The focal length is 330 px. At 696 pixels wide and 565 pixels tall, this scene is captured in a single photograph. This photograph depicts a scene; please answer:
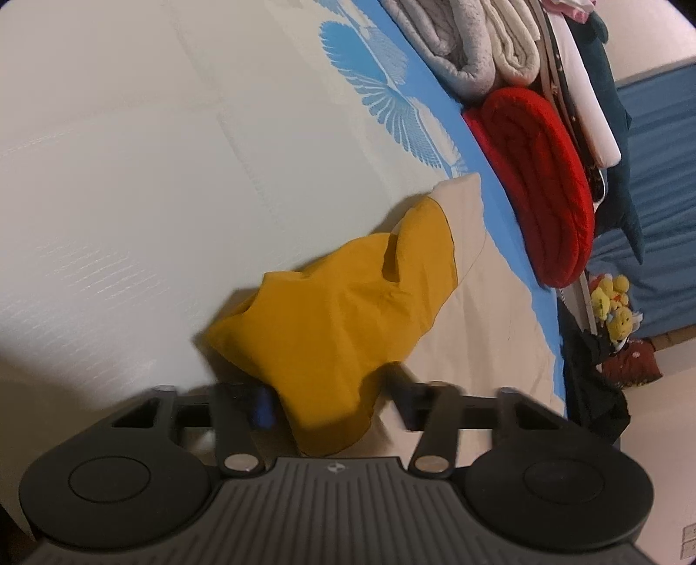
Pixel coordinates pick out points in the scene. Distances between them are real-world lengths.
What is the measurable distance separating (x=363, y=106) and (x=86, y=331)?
0.34m

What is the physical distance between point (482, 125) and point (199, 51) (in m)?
0.77

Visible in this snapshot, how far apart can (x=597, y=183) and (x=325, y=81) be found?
2.876ft

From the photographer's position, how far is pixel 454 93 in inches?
28.41

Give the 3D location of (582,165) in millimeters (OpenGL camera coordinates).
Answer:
(690, 355, -672)

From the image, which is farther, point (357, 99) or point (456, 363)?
point (357, 99)

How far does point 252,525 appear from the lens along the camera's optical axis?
4.2cm

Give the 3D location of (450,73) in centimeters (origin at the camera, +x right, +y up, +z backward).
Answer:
(27.4, 53.3, -62.8)

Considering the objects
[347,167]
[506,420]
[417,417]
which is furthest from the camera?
[347,167]

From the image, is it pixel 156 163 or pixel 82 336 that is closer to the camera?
pixel 82 336

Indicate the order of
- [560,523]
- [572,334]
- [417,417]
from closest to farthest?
1. [560,523]
2. [417,417]
3. [572,334]

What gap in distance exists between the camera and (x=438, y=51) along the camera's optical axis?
61.9 centimetres

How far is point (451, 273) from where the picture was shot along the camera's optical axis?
0.746 ft

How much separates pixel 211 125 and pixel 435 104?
551 millimetres

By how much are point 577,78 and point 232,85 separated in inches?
37.16

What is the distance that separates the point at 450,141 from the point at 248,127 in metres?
0.47

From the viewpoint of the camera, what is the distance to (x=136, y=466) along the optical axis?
50mm

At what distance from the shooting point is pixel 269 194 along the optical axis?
7.29 inches

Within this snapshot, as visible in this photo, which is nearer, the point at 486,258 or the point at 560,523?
the point at 560,523

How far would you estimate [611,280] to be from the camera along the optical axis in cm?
122.3

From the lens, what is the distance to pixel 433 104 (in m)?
0.54

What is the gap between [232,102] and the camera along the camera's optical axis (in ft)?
0.60

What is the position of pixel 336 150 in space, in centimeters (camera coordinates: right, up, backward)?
(-0.3, 11.7, -25.1)
